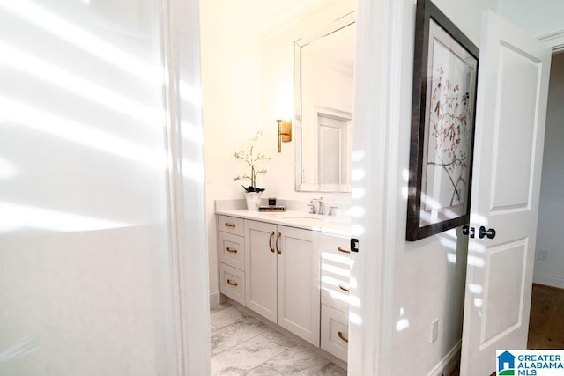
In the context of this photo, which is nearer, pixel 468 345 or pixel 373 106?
pixel 373 106

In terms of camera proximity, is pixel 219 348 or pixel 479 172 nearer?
pixel 479 172

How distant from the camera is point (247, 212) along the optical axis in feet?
8.47

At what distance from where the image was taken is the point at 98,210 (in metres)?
0.55

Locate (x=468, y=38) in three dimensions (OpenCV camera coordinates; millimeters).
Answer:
(1103, -886, 1574)

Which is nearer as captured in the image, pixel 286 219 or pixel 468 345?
pixel 468 345

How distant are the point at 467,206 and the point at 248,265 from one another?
173cm

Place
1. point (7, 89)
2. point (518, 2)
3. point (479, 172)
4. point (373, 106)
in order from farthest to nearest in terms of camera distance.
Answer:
point (518, 2)
point (479, 172)
point (373, 106)
point (7, 89)

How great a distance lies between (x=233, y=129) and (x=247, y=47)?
2.91ft

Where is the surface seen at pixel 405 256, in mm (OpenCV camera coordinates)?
(586, 325, 1259)

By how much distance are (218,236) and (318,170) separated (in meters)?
1.21

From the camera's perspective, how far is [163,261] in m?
0.63

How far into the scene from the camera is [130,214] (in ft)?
1.94

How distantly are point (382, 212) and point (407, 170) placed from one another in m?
0.26

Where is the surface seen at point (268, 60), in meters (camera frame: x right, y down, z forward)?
(-0.15, -1.38, 2.88)

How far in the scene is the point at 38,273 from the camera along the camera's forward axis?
1.63ft

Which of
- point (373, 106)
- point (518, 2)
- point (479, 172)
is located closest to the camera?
point (373, 106)

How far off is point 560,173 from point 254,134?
11.4ft

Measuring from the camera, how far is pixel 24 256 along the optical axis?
19.0 inches

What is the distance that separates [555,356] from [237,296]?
89.3 inches

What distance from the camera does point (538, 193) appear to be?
1794mm

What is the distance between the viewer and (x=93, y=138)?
54 cm

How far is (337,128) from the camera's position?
2.39 m
